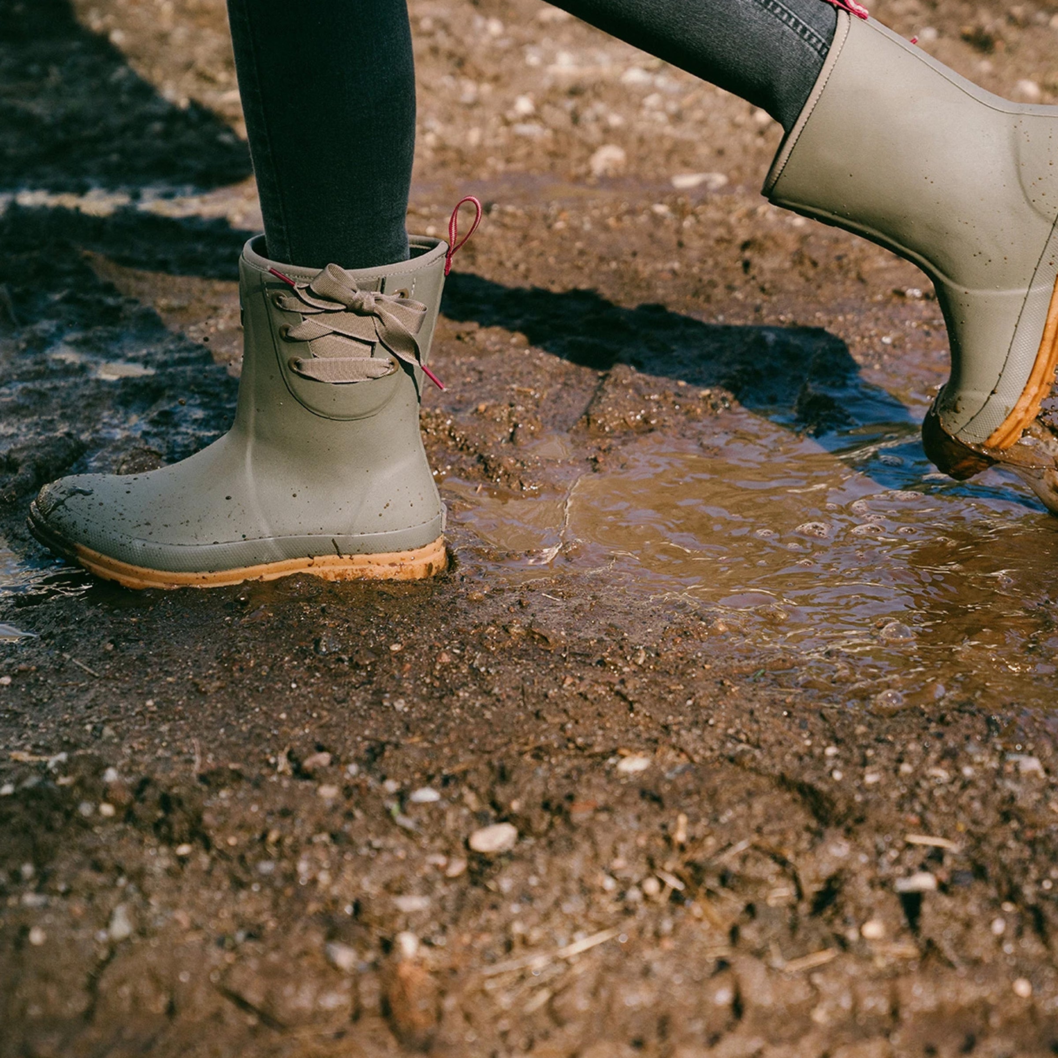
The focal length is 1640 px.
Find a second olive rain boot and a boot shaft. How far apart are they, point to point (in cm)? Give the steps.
Second olive rain boot: pixel (287, 445), depth: about 110.2 cm
Boot shaft: pixel (315, 399), depth: about 107.6 cm
Gap in the image plane: about 3.7 cm
Depth gap = 110.2 - 107.6 = 2.6 cm
Straight-line distance = sqrt(gap in the image plane^2 + depth gap^2) = sqrt(3.7^2 + 2.6^2) = 4.5 cm
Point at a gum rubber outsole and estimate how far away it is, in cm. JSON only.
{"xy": [258, 572], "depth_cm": 113.7}
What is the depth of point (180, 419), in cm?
137.9
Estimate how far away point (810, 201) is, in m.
1.075
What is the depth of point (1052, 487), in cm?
119.2
